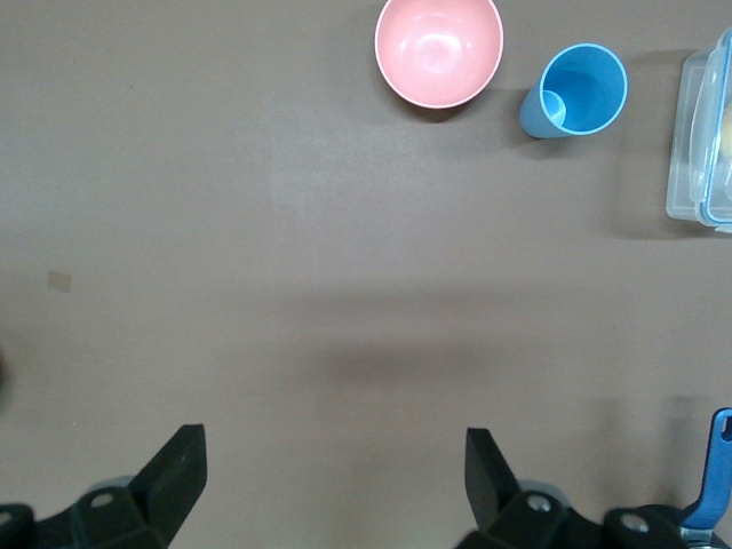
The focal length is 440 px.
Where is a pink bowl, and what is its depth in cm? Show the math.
Pixel: (438, 46)
Edges: (376, 54), (501, 54)
Span in the image = 501 - 376 = 125 px
Physical span ≈ 13.5 cm
Depth = focal length * physical span / span in the image = 440 * 13.5 / 125 = 47.5 cm
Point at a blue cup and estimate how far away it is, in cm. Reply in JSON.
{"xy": [578, 96], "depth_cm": 49.3}
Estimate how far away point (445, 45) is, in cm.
50.6
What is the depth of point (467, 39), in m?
0.498
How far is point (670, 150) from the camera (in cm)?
52.9
